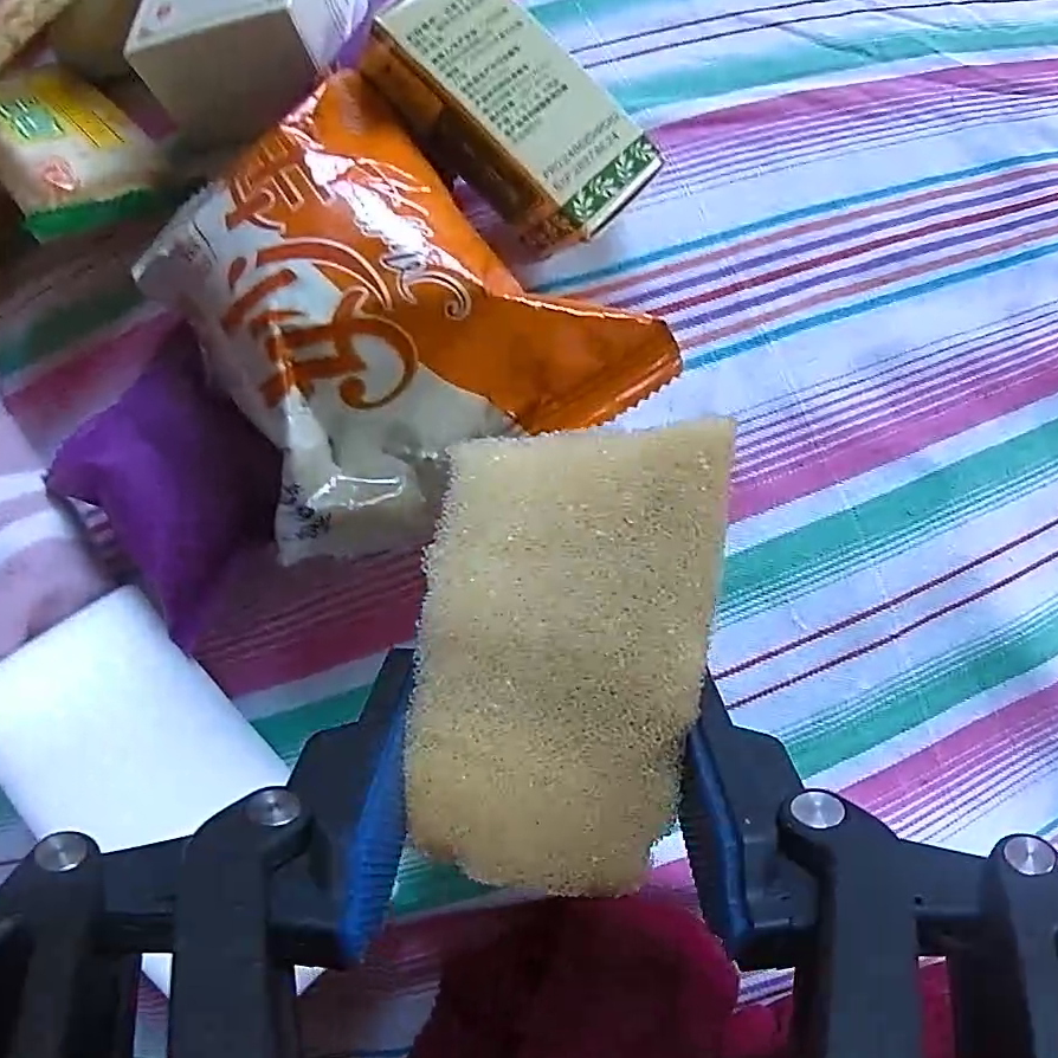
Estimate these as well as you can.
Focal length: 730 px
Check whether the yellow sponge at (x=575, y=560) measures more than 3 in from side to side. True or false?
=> false
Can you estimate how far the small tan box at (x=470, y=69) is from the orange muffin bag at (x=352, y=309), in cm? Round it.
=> Looks like 6 cm.
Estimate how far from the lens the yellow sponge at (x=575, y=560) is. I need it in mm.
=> Somewhere near 101 mm.
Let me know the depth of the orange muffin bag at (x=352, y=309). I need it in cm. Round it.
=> The orange muffin bag at (x=352, y=309) sits about 13 cm away.
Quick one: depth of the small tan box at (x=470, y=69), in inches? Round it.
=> The small tan box at (x=470, y=69) sits about 6 in away.
